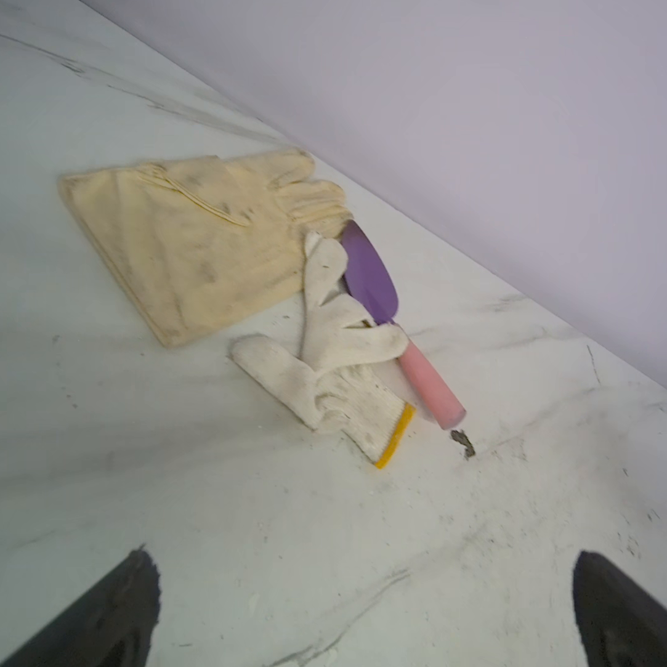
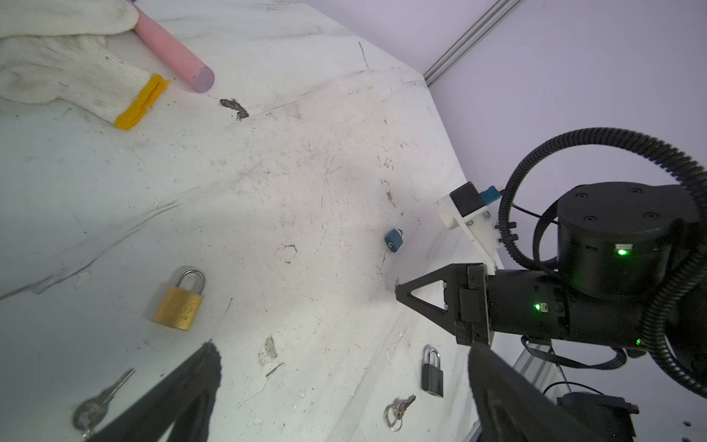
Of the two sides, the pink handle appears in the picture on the left.
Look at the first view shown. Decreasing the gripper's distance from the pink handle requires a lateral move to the right.
